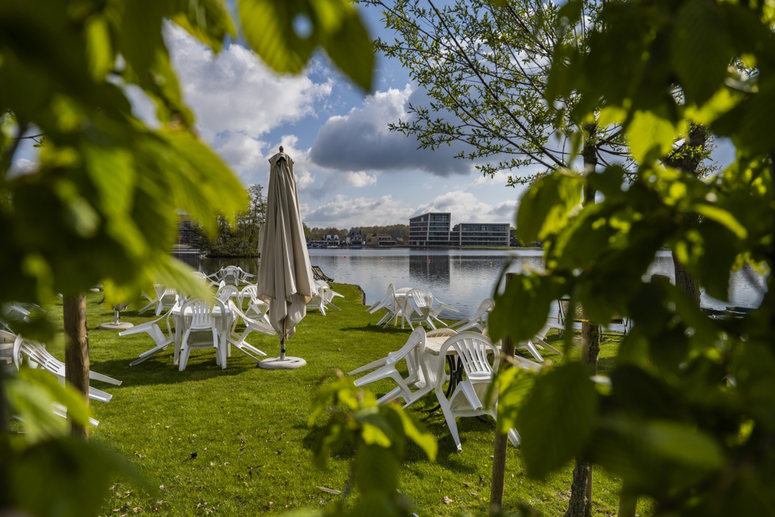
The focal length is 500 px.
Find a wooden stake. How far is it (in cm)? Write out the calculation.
Location: (76, 353)
Edge pixels: (75, 297), (80, 437)
Apparent span = √((80 - 75)² + (437 - 297)²) = 140 px
Actual span ≈ 71.3 cm
Depth = focal length · actual span / apparent span = 500 · 71.3 / 140 = 254.6 cm
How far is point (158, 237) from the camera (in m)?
1.185
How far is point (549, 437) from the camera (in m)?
1.297
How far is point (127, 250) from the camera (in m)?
1.166
